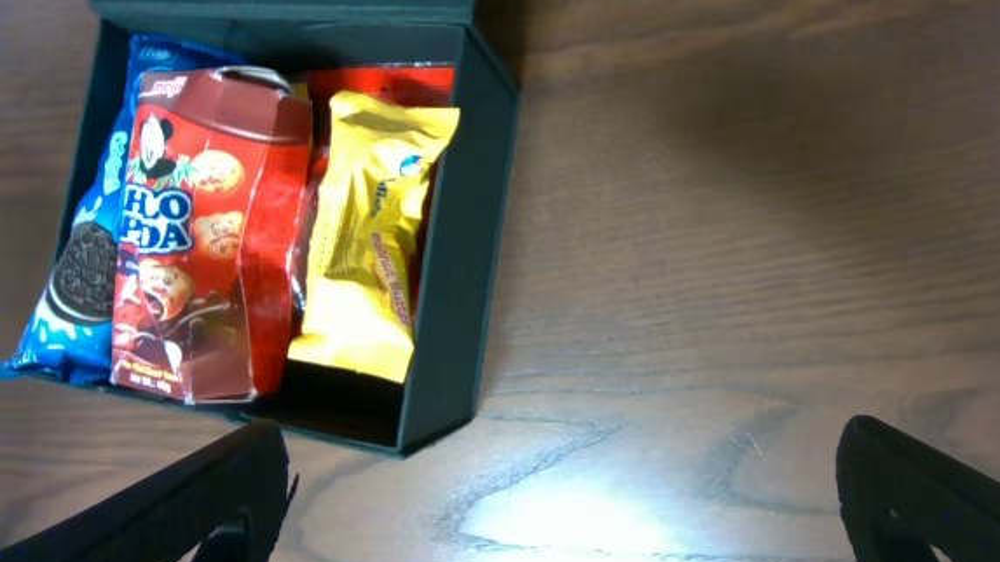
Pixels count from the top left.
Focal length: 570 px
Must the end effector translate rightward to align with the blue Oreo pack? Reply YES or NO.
NO
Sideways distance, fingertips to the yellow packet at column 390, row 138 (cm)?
6.9 to the left
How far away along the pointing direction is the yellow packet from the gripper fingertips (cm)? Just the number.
16.2
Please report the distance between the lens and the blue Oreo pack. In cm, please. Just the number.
25.5
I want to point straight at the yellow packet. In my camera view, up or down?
up
